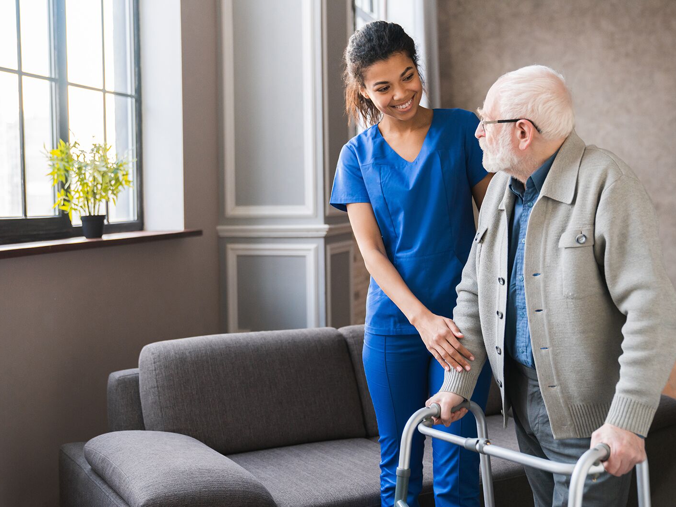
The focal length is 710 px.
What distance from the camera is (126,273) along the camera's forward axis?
115 inches

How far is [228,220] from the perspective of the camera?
361 centimetres

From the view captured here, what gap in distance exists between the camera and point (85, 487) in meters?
1.96

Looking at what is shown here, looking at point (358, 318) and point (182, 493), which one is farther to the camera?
point (358, 318)

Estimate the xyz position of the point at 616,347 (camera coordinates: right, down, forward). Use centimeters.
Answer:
(50, 17, 127)

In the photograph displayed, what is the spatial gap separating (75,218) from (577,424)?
2227mm

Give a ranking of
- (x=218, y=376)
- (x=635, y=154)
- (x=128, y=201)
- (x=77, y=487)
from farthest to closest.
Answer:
(x=635, y=154) > (x=128, y=201) > (x=218, y=376) > (x=77, y=487)

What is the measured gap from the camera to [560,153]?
1298 millimetres

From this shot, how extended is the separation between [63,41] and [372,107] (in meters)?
1.54

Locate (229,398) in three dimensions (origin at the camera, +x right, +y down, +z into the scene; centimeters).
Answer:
(-37, 49, 239)

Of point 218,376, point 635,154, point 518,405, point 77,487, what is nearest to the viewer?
point 518,405

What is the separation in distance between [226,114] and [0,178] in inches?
52.9

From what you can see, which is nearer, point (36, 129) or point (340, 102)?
point (36, 129)

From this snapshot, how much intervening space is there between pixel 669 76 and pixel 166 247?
5670 millimetres

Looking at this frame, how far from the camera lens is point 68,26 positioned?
2.85m

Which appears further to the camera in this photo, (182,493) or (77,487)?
(77,487)

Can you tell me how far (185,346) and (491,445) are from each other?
145 cm

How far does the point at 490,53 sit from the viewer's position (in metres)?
7.49

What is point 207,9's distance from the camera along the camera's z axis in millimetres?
3484

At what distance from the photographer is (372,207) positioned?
1804mm

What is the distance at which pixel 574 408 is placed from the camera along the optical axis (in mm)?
1282

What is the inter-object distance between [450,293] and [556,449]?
1.54 ft

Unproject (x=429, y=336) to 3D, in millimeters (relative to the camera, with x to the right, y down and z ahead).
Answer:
(203, 184, 1574)
